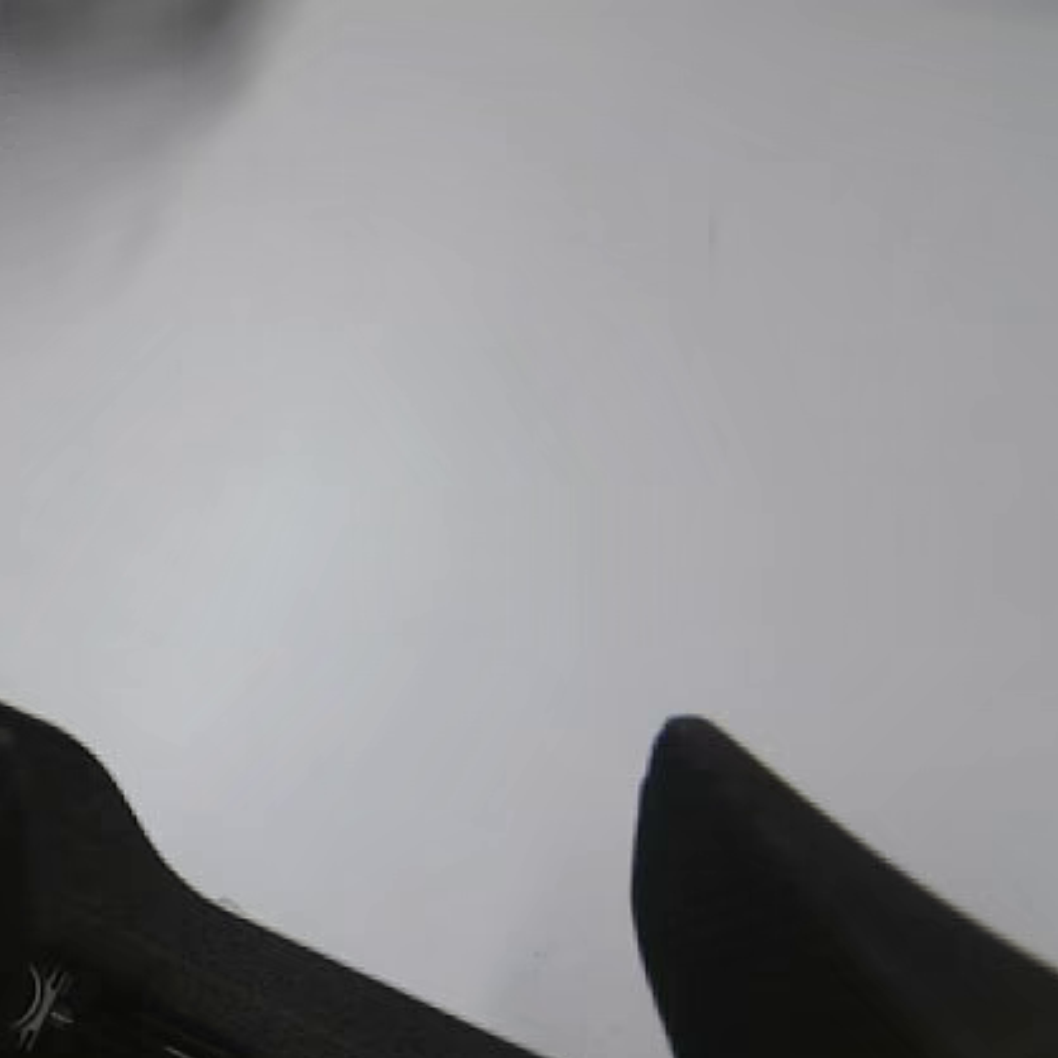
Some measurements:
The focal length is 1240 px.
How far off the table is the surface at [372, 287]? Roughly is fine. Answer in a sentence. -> Its height is 0 cm.
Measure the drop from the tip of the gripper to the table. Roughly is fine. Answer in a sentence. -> The drop is 20 cm.
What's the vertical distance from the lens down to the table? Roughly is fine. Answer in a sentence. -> The camera is at 32 cm.
